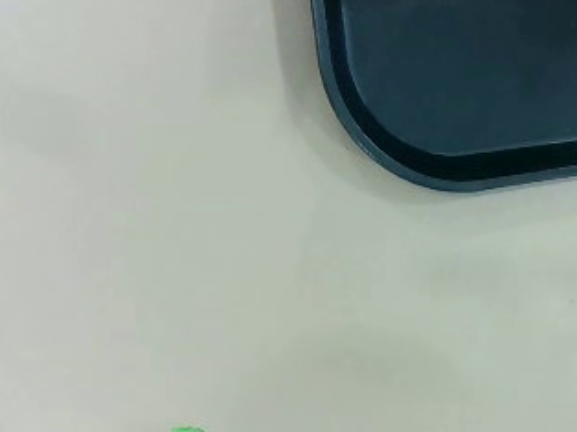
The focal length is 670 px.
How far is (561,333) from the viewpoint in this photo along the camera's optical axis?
0.979 feet

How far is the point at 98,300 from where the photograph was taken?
10.50 inches

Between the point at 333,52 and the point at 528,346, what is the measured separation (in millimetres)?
165

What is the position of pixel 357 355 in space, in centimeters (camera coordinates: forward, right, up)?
(28.6, 3.0, -6.1)

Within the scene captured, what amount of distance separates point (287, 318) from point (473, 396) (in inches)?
3.86

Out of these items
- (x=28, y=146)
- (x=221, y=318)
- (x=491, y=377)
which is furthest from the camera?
(x=491, y=377)

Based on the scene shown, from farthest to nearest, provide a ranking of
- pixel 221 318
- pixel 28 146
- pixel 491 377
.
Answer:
pixel 491 377 > pixel 221 318 > pixel 28 146

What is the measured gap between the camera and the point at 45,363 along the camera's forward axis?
0.267m

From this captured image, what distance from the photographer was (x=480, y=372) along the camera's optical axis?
29.5cm

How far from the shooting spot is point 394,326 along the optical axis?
28.6cm

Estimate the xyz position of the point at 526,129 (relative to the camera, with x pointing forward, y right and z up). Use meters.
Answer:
(0.276, 0.103, 0.039)

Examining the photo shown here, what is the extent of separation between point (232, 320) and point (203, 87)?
9.6cm

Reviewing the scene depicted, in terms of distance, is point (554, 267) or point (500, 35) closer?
point (500, 35)

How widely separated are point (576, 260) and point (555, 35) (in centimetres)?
10.7

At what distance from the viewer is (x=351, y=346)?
285mm

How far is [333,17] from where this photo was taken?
0.837ft

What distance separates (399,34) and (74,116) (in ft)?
0.444

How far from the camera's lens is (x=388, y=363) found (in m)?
0.288

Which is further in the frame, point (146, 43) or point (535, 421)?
point (535, 421)

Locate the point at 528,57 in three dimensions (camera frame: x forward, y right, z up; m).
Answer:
(0.272, 0.103, 0.071)

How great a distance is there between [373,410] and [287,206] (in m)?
0.101

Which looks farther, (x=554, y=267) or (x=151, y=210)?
(x=554, y=267)

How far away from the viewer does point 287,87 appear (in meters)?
0.266
